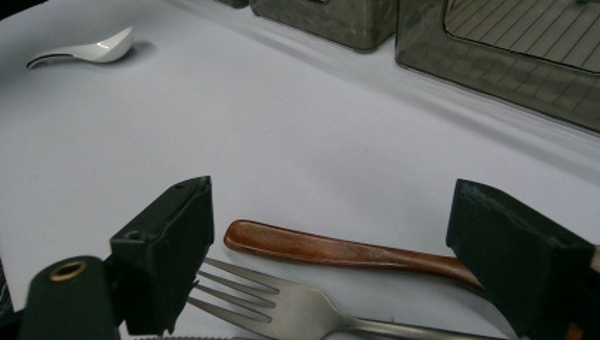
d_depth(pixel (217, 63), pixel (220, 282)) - 122 millimetres
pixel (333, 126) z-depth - 193 millimetres
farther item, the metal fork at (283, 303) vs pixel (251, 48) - pixel (251, 48)
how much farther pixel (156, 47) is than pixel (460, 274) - 182 millimetres
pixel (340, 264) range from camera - 134 millimetres
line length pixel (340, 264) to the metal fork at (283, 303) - 29 millimetres
